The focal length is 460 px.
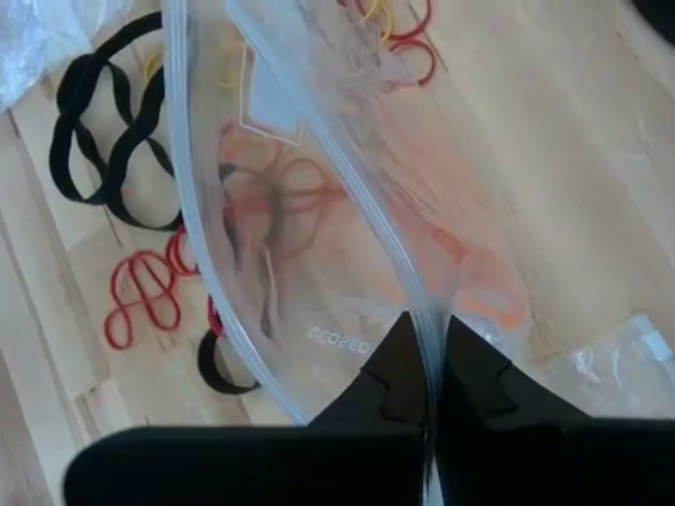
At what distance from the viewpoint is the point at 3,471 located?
1.216ft

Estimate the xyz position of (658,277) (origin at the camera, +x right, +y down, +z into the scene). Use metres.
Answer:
(0.171, 0.013, 0.228)

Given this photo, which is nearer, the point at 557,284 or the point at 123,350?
the point at 557,284

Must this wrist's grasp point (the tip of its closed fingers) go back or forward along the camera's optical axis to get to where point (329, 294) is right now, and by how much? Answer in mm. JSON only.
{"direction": "forward", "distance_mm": 179}

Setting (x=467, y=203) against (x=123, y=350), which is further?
(x=123, y=350)

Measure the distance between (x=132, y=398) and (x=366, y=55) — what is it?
0.930 ft

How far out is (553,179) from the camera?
0.25 meters

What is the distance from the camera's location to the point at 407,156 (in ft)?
0.90

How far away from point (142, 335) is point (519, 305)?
0.26 m

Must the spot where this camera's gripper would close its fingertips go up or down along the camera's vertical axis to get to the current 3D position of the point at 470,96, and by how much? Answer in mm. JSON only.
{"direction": "up", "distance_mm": 112}

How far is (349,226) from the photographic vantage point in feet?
0.93

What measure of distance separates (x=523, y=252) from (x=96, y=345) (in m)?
0.30

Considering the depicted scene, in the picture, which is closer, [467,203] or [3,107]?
[467,203]

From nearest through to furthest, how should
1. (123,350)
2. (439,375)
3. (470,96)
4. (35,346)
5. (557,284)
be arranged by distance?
(439,375), (557,284), (470,96), (123,350), (35,346)

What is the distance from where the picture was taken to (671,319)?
225mm

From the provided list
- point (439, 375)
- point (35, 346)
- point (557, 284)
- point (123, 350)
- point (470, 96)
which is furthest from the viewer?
point (35, 346)

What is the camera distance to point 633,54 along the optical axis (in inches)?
9.33

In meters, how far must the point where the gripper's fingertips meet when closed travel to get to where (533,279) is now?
0.17

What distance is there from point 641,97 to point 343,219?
18.2 centimetres

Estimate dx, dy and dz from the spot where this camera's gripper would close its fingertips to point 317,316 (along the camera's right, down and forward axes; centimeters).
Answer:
(-3.2, 2.1, 18.0)

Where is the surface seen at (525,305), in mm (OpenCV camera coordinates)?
(106, 30, 250)

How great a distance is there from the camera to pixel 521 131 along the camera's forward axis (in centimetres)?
25.5

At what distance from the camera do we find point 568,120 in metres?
0.25

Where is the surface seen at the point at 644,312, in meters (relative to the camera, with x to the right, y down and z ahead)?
(0.164, 0.032, 0.229)

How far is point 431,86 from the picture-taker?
0.900 ft

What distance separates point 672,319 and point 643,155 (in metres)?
0.09
